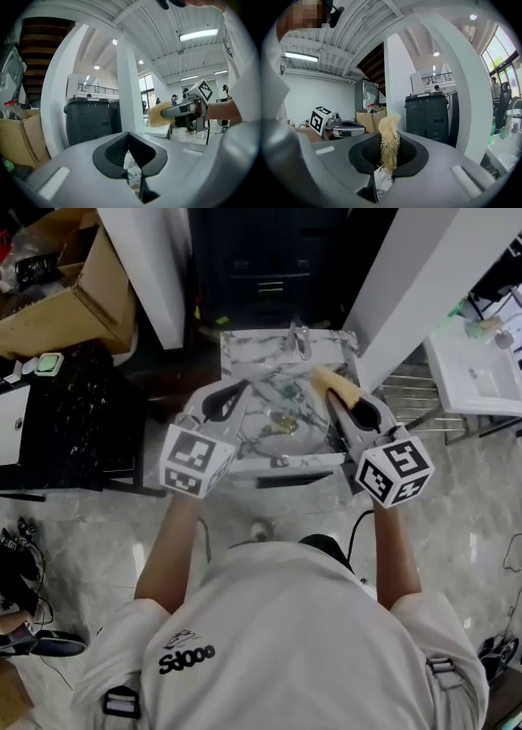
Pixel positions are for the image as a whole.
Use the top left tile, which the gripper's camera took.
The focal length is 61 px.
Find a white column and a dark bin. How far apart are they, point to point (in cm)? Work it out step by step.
White column: at (126, 89), depth ≈ 75.4 cm
Dark bin: at (88, 121), depth ≈ 57.7 cm
Difference across the image ≈ 55.1 cm
Depth difference = 75.4 − 57.7 = 17.7 cm
Straight-line distance = √(difference across the image² + depth difference²) = √(55.1² + 17.7²) = 57.9 cm
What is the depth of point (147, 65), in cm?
205.7
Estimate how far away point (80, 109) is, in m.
0.537
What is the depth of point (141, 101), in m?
0.828
